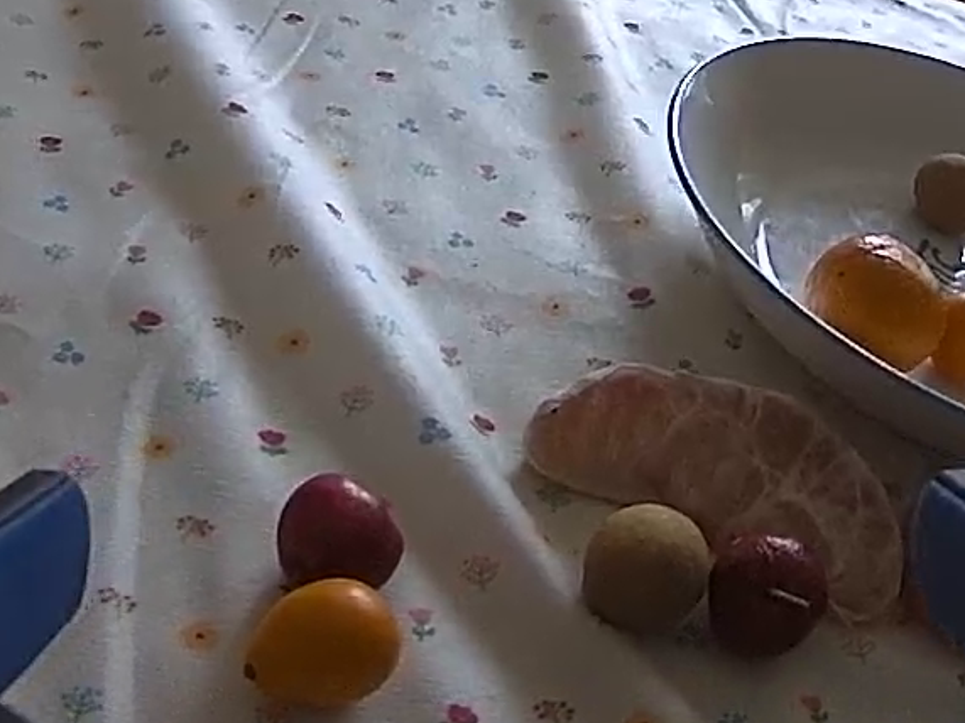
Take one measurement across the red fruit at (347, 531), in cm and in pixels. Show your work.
Real span ≈ 2.5 cm
Endpoints: (276, 531), (401, 531)
Span in the image = 401 − 276 = 125 px
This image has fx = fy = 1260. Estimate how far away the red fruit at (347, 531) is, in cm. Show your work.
Depth = focal length × real span ÷ span in the image = 1260 × 2.5 ÷ 125 = 25.2 cm
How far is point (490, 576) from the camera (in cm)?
25.5
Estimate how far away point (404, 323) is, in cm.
31.3
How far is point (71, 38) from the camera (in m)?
0.396
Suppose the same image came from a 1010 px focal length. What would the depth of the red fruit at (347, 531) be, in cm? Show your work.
Depth = focal length × real span ÷ span in the image = 1010 × 2.5 ÷ 125 = 20.2 cm
